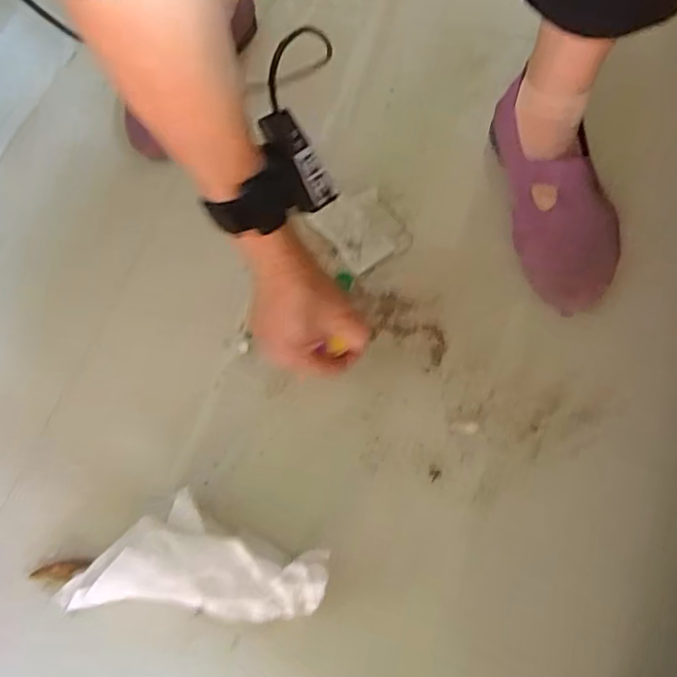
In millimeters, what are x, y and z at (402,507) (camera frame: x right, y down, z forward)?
(50, 131, 452)

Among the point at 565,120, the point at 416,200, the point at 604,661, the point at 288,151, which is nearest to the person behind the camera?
the point at 288,151

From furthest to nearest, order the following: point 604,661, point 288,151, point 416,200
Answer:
point 416,200 → point 604,661 → point 288,151

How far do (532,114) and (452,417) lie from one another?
0.26 meters

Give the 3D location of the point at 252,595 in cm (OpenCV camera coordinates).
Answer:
(-5.8, 17.4, 39.6)

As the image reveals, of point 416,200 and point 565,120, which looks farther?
point 416,200

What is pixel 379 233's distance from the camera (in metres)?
0.55

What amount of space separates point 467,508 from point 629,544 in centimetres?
13.8

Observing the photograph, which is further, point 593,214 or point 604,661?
point 593,214

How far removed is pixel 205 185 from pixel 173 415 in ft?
0.73

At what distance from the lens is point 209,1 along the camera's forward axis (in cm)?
29.7

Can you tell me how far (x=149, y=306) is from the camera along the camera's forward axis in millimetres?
533

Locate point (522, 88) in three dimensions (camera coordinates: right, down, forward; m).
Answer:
(0.157, -0.214, 0.499)

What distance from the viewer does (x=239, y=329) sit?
1.685ft

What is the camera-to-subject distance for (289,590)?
39.8 cm

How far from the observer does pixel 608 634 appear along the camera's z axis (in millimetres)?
435

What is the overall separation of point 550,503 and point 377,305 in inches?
9.07

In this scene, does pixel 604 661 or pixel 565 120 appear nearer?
pixel 604 661

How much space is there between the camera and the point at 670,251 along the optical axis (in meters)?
0.52

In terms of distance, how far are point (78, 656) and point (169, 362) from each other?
9.47 inches

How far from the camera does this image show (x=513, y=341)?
0.51m

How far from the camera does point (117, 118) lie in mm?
616

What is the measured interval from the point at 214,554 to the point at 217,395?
135mm
